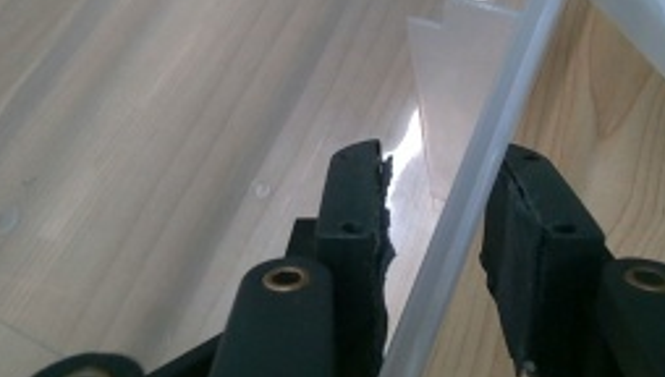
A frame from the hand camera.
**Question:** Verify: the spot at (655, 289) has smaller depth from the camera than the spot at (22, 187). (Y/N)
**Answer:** Y

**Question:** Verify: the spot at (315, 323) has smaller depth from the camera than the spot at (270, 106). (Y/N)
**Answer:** Y

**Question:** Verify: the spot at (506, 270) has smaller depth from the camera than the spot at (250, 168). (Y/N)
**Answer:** Y

